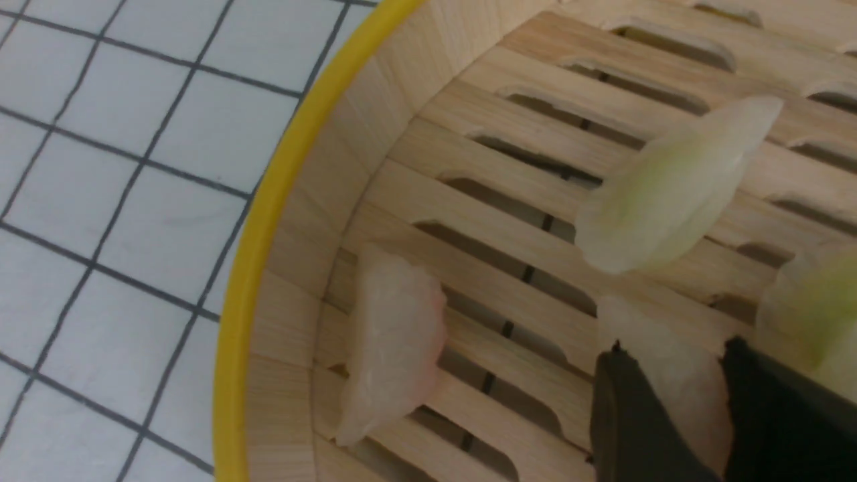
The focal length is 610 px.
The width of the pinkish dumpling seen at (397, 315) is 2.1 cm.
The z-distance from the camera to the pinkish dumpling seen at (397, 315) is 13.9 cm.
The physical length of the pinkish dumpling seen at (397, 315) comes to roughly 3.7 cm.
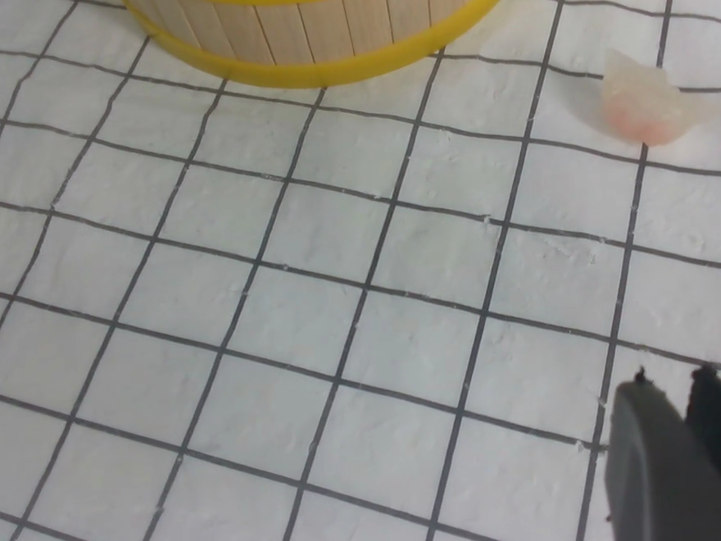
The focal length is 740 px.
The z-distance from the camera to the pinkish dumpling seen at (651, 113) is 29.6 cm.
